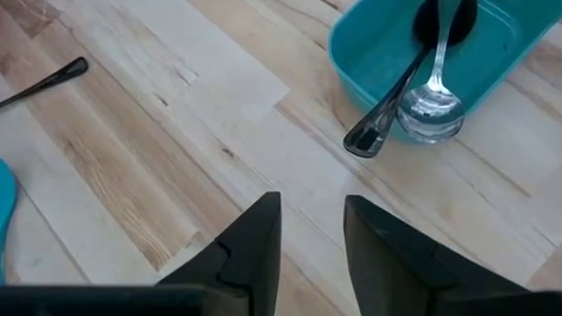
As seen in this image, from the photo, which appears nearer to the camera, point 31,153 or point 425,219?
point 425,219

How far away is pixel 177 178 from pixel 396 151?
17.2 centimetres

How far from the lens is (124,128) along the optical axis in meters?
0.330

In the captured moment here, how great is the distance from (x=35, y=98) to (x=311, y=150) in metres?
0.263

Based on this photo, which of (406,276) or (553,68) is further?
(553,68)

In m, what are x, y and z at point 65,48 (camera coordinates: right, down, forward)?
(-0.207, -0.106, 0.363)

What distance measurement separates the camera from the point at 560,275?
0.829 feet

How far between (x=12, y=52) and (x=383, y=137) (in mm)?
369

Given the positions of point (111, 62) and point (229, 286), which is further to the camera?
point (111, 62)

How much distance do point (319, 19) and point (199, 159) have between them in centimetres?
15.7

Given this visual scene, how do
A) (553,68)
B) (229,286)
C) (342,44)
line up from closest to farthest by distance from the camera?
(229,286) → (342,44) → (553,68)

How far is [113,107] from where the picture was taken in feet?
1.107

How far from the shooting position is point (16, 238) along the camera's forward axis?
31.9cm

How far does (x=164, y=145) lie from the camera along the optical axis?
32.0cm

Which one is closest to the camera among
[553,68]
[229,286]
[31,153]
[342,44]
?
[229,286]

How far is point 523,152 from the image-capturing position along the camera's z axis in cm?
27.5

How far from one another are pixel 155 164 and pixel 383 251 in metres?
0.272

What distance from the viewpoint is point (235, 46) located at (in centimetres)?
33.5

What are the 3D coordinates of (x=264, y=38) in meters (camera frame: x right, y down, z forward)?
(-0.015, -0.104, 0.332)

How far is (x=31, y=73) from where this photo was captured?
36.1cm

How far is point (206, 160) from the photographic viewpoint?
0.311 m

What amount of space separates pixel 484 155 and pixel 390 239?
0.239m

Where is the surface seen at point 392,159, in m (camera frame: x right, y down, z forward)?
(0.083, 0.001, 0.288)
